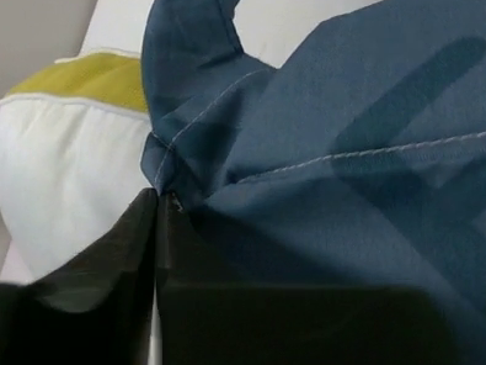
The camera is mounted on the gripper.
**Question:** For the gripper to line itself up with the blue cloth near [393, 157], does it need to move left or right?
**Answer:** right

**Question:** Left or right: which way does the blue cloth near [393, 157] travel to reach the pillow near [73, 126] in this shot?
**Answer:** left

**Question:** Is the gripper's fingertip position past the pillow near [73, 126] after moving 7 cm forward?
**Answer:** Yes

